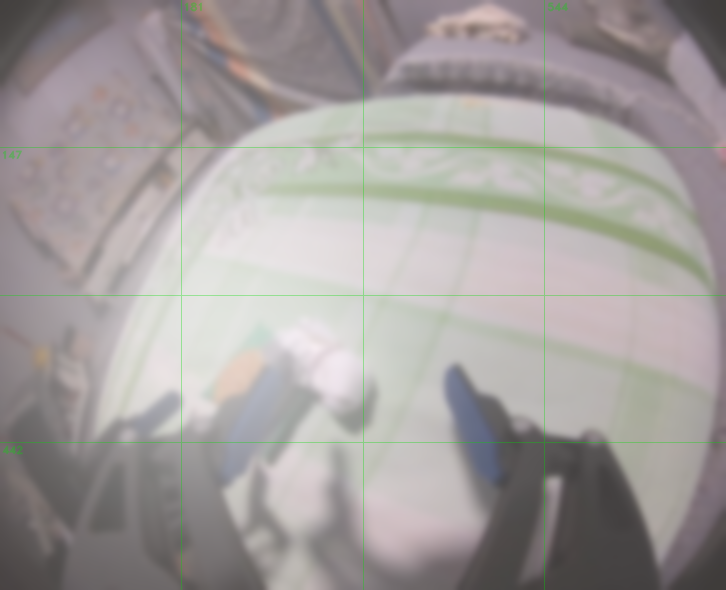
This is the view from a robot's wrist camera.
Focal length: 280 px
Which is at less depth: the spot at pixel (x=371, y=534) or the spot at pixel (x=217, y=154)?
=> spot at pixel (x=371, y=534)
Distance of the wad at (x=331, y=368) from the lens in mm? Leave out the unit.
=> 155
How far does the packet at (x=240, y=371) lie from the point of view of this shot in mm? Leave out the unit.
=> 159
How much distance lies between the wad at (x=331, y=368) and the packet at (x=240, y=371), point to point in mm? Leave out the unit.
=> 59
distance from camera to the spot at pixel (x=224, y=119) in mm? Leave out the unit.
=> 1901
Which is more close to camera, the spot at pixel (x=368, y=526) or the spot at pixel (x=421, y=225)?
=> spot at pixel (x=368, y=526)
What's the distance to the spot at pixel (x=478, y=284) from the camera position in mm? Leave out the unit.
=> 174
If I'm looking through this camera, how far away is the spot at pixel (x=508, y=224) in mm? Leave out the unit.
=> 184
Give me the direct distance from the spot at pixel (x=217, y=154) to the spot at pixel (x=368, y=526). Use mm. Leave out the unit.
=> 2906
